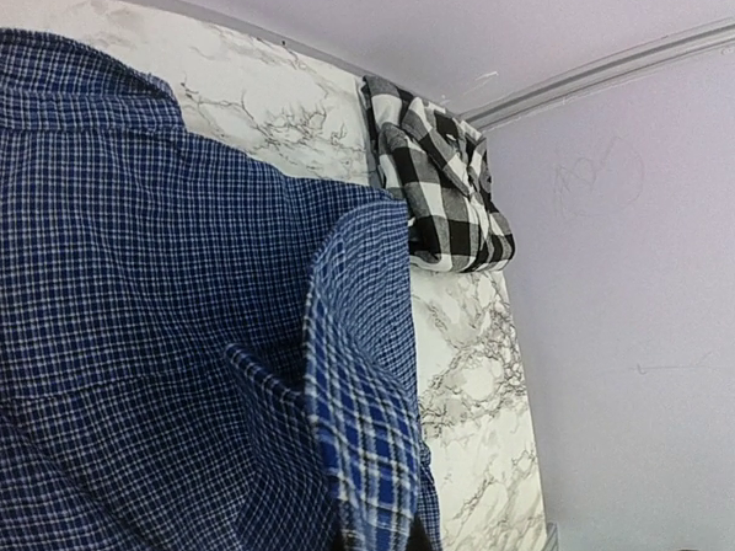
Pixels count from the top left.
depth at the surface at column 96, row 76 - 199mm
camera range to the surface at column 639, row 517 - 493mm
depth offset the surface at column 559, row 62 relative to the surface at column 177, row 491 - 313mm
